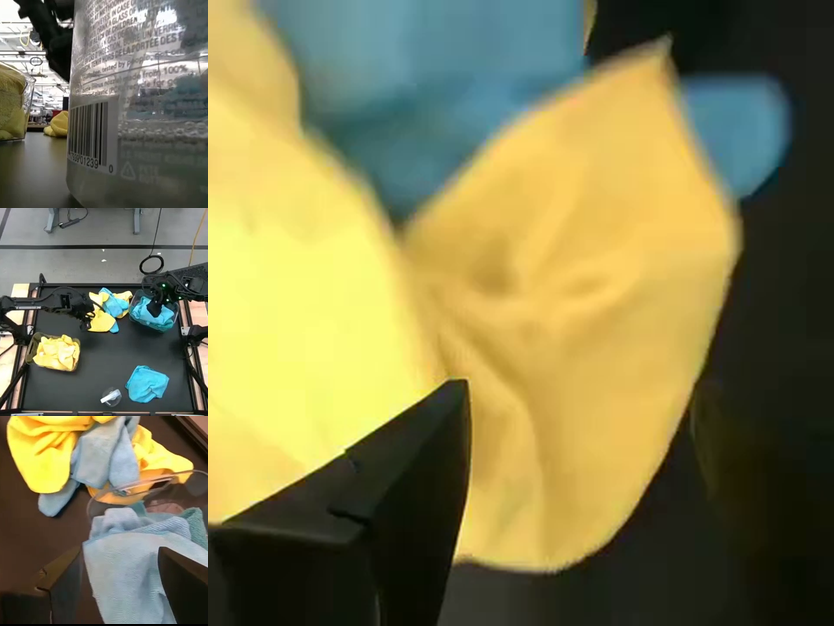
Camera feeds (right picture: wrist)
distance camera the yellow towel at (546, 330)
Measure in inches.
8.1 in

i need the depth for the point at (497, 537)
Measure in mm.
185 mm

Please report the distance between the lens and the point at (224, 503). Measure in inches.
8.2 in

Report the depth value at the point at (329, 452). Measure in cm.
18.9 cm

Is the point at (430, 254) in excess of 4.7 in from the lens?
Yes

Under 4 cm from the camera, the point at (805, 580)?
No

